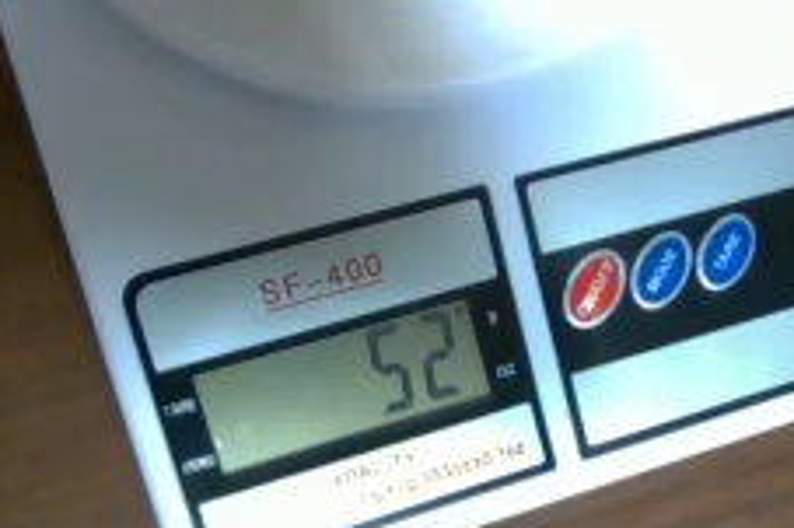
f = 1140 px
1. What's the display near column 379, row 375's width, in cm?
1.8 centimetres
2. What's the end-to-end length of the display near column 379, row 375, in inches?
2.0 inches
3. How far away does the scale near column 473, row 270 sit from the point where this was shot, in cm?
21.1 centimetres
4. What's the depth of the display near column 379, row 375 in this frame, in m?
0.209 metres
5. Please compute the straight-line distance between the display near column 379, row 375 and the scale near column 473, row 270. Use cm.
2.6 centimetres
